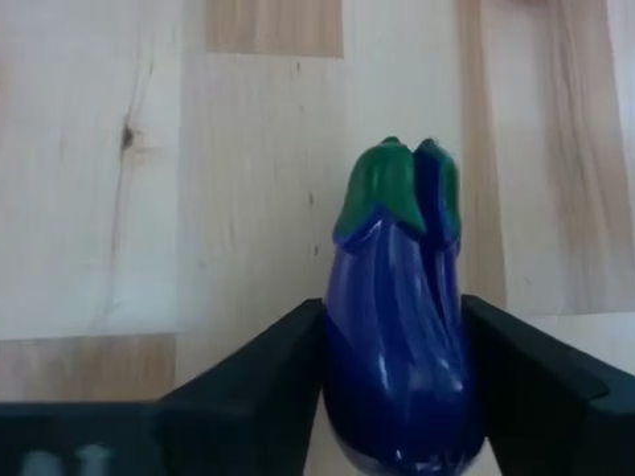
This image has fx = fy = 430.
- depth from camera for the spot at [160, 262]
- approx. 10.6 cm
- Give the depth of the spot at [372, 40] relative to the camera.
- approx. 11.8 cm
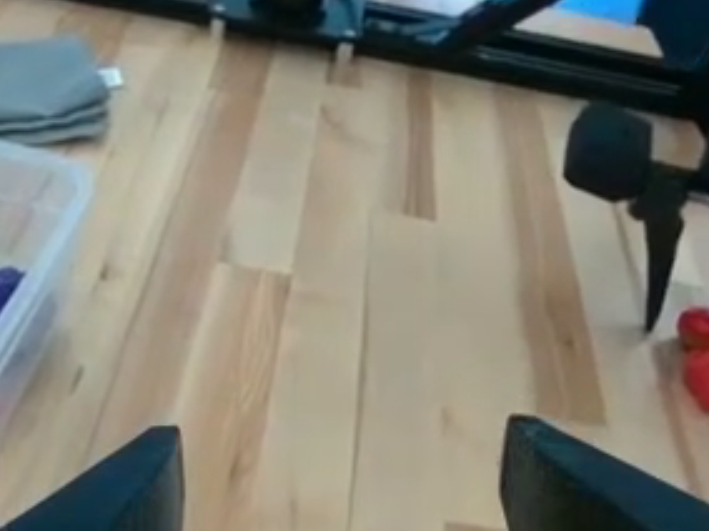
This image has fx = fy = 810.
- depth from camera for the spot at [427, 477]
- approx. 38.6 cm
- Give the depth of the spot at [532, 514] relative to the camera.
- approx. 9.6 cm
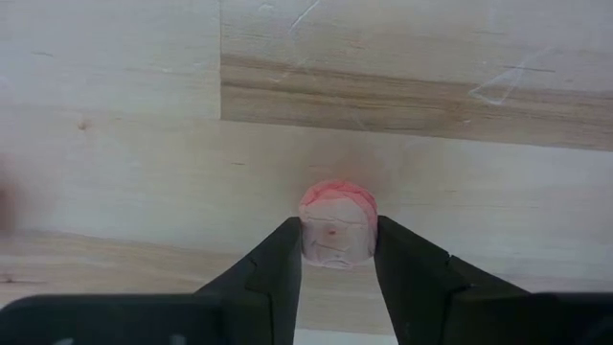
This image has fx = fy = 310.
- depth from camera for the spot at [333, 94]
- approx. 10.7 cm
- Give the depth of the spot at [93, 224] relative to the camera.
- approx. 12.4 cm
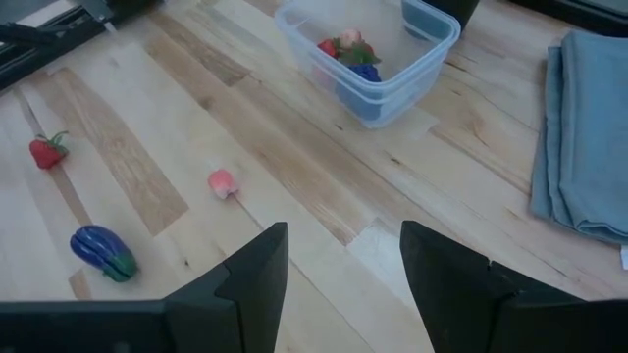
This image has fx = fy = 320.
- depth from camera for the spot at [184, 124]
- approx. 40.1 cm
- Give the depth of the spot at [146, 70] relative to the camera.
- approx. 46.5 cm
